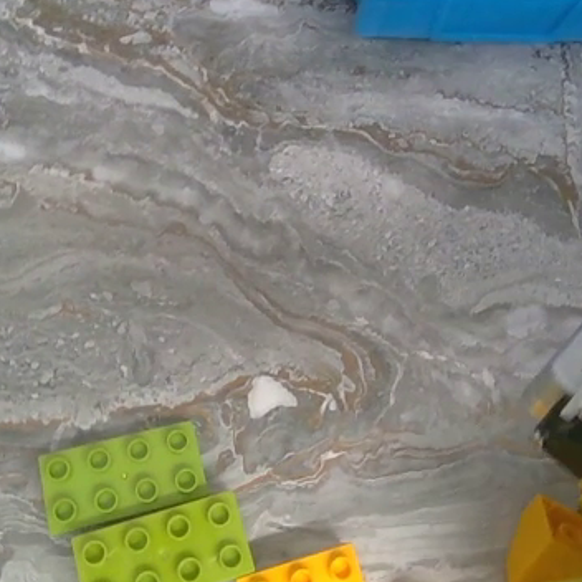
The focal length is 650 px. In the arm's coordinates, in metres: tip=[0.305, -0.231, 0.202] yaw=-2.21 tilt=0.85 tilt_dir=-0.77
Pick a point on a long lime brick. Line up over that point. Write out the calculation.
Long lime brick: pixel (103, 481)
Going straight down, the gripper lands at: (212, 555)
Error right in the picture: about -0.044 m
Error up in the picture: about 0.028 m
Picture right, in the arm's axes = (cos(yaw), sin(yaw)) = (cos(-2.21), sin(-2.21)) = (-0.597, -0.803)
Picture up, in the arm's axes = (-sin(yaw), cos(yaw)) = (0.803, -0.597)
Move = error right * picture right + error up * picture up = -0.044 * (-0.597, -0.803) + 0.028 * (0.803, -0.597) = (0.049, 0.019) m
New position = tip + move = (0.305, -0.231) + (0.049, 0.019) = (0.354, -0.212) m
Length of the move = sqrt(0.049^2 + 0.019^2) = 0.053 m
Lined up to begin with (within 0.02 m)? 0.053 >= 0.02, so no
